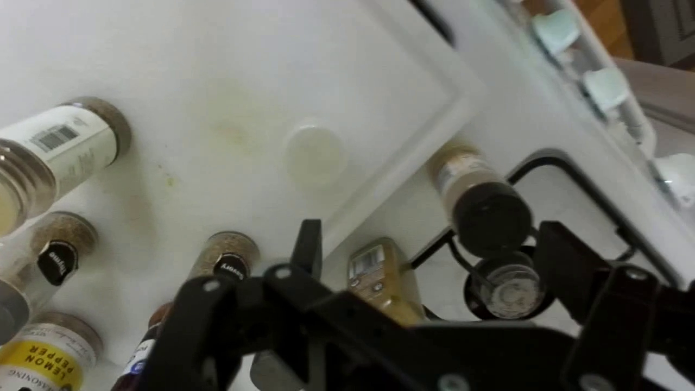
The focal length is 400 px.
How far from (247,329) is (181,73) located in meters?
0.200

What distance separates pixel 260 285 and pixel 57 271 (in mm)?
219

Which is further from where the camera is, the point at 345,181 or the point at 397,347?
the point at 345,181

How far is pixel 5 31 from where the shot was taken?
0.800ft

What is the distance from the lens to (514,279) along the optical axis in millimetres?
390

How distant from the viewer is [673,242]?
15.21 inches

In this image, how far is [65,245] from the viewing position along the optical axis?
27.2 cm

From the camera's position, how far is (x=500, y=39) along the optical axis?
0.944ft

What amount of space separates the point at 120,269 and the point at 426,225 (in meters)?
0.256

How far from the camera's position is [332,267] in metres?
0.364

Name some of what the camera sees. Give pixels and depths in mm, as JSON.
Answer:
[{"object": "upright spice bottle", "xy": [463, 176], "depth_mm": 265}]

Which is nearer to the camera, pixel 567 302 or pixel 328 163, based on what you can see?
pixel 567 302

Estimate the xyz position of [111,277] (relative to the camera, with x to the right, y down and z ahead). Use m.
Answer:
(-0.194, 0.065, 0.324)

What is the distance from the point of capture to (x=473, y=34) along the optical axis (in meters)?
0.282

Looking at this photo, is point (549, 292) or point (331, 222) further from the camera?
point (549, 292)

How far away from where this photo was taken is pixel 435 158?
0.308 m

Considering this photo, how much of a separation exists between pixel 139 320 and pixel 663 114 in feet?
2.169

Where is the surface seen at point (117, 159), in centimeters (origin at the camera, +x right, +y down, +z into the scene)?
(-16.0, -2.6, 27.5)
